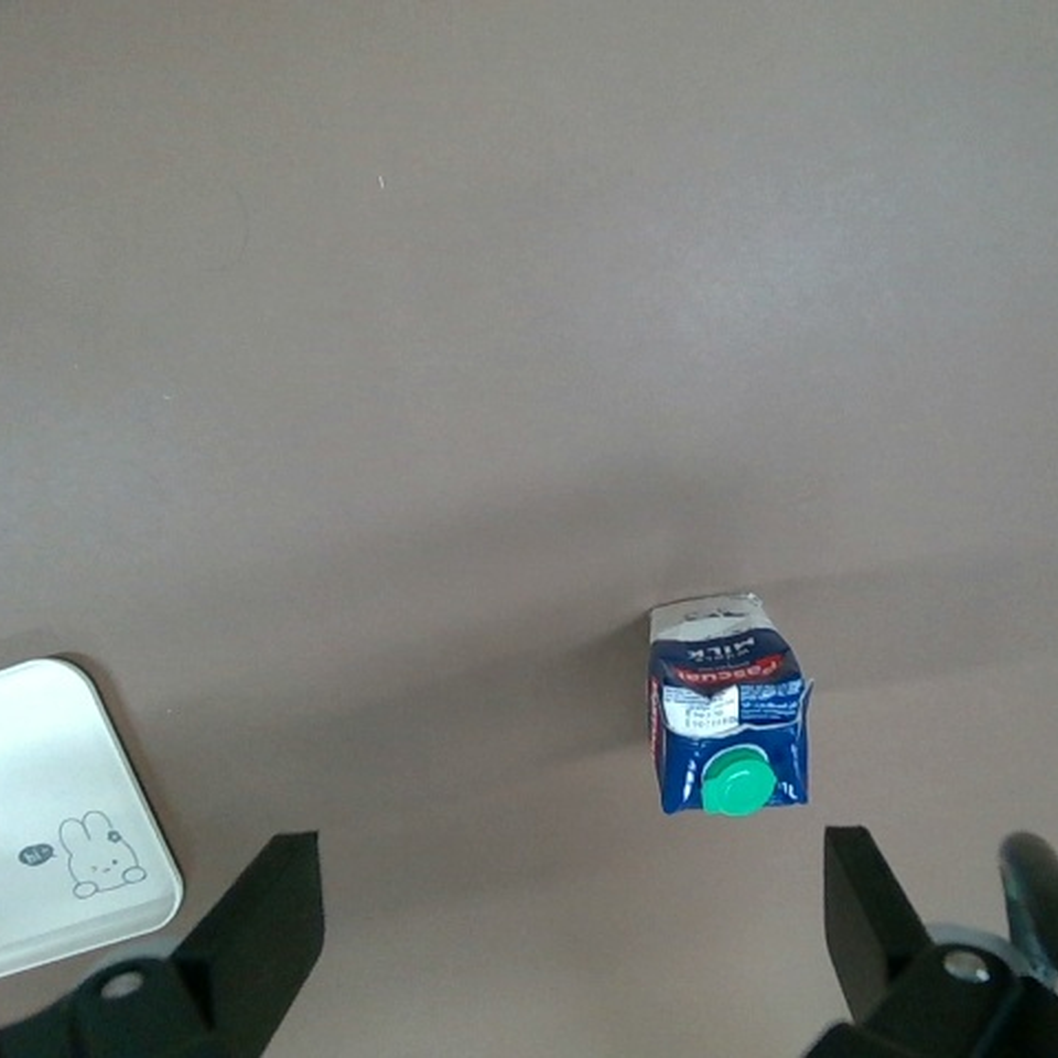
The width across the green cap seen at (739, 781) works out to 1.3 inches.
